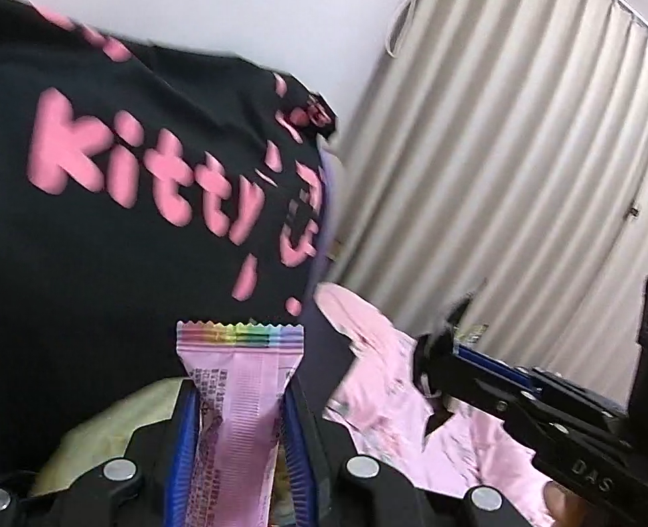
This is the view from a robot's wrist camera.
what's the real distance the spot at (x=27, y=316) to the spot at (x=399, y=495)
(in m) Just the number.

0.212

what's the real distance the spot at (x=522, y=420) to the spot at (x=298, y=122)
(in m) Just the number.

0.878

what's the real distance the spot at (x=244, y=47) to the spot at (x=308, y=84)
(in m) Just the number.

0.408

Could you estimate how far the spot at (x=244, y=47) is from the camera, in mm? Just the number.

535

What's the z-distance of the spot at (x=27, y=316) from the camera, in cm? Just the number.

18.3

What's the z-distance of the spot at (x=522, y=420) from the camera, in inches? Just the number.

6.0

